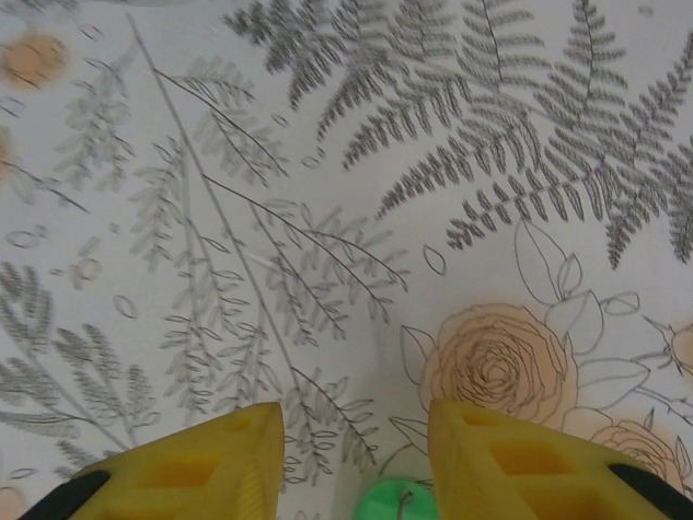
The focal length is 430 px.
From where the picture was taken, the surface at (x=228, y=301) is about 12 centimetres away.
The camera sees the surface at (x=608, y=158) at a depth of 12 centimetres.
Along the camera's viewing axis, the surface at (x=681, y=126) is 12 centimetres out.
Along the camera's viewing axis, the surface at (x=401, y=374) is 12 centimetres out.
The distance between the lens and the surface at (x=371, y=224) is 12 centimetres.
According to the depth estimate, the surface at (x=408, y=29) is 13 centimetres from the camera.
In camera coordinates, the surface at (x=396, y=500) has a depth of 11 centimetres.
